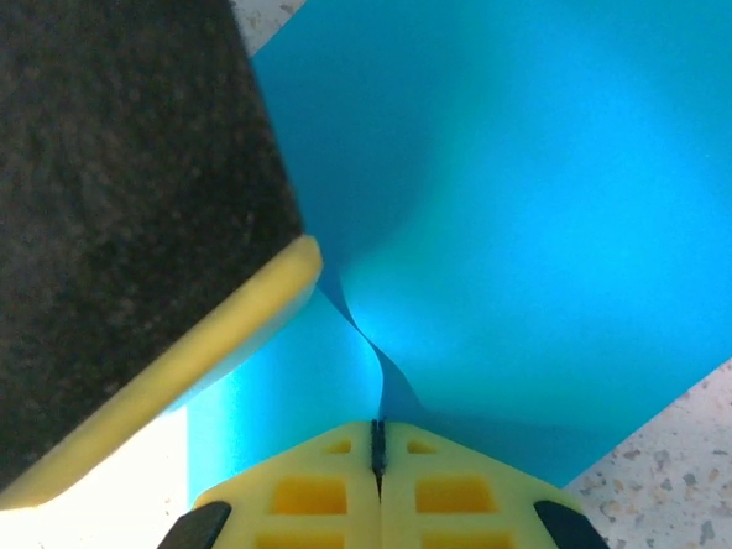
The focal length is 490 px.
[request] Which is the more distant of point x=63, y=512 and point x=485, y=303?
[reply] point x=63, y=512
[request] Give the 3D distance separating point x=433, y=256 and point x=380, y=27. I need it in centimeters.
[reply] around 4.4 centimetres
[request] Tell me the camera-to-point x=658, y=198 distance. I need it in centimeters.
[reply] around 8.3 centimetres
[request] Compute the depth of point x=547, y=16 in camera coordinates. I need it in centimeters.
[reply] around 8.5 centimetres
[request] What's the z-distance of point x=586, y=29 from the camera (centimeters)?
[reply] around 8.4 centimetres
